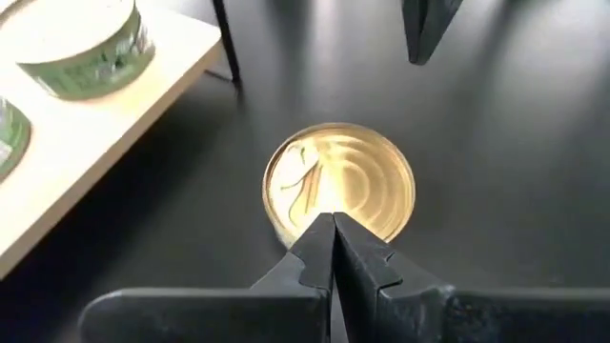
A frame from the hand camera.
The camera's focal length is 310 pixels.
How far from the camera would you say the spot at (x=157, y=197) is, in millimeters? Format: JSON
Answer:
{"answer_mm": 212}
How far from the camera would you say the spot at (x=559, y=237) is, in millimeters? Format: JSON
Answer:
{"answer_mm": 195}
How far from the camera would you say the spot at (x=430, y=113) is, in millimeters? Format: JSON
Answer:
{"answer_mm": 249}
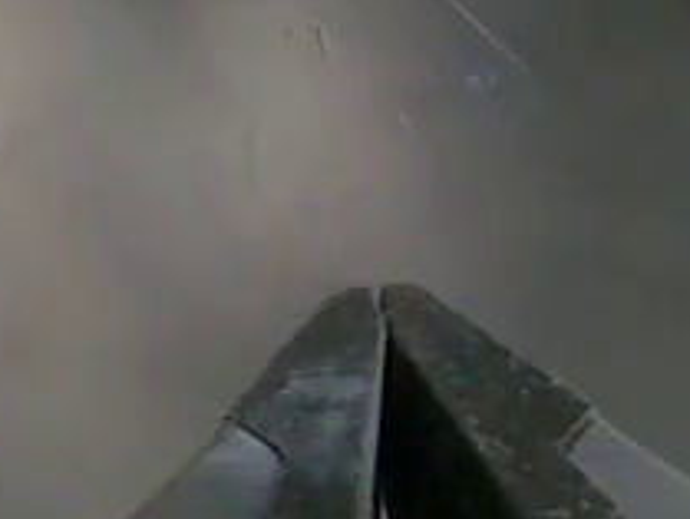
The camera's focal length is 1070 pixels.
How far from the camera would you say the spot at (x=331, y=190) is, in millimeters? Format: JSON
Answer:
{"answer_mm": 281}
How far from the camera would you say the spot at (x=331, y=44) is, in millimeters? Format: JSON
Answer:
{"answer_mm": 282}
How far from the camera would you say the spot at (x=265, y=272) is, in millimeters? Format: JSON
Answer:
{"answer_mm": 280}
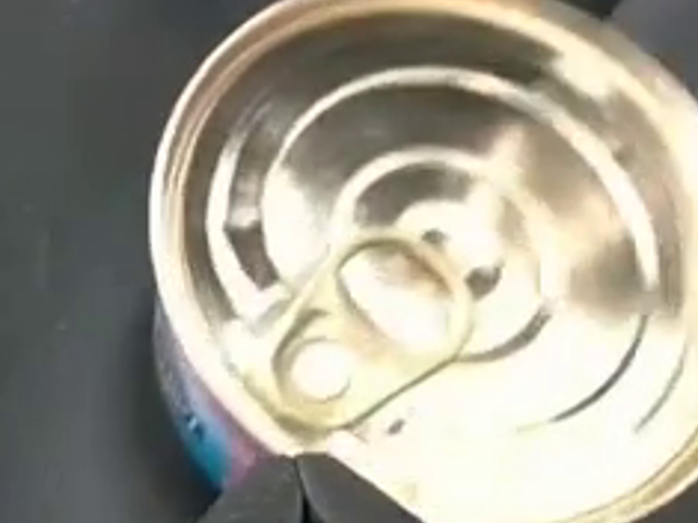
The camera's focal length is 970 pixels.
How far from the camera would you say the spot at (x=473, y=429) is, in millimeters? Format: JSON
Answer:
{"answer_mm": 129}
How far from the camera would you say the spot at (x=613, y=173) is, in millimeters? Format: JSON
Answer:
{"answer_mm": 144}
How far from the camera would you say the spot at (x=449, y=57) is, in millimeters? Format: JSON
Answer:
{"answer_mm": 145}
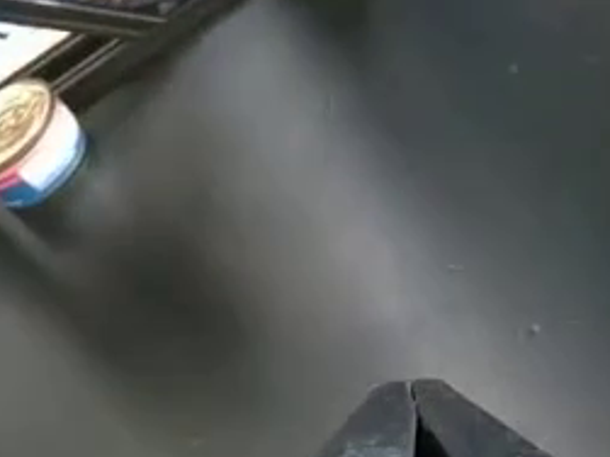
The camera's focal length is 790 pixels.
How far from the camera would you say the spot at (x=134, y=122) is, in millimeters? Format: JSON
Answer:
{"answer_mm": 570}
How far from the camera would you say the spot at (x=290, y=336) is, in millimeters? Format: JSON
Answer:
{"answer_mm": 389}
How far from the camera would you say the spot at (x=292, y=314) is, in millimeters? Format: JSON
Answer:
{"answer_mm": 396}
